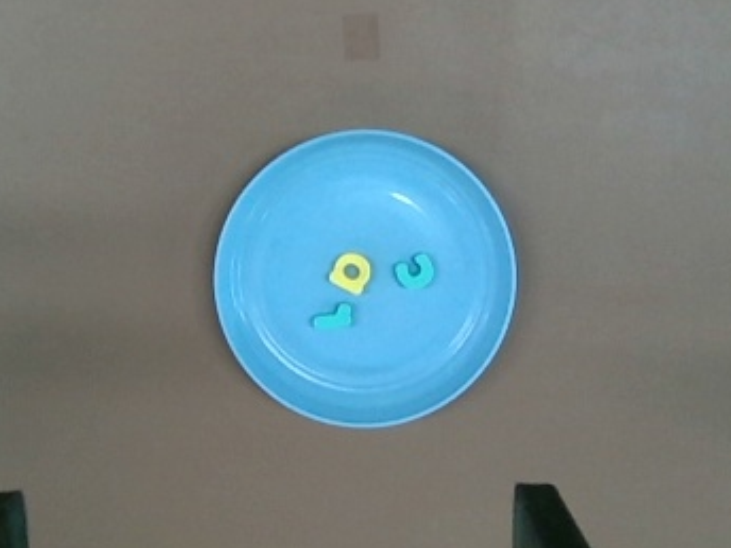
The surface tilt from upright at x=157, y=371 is 90 degrees.
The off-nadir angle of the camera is 11 degrees.
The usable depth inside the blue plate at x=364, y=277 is 0.02 metres.
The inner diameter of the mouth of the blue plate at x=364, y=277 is 0.19 metres.
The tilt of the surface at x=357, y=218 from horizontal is 0 degrees.
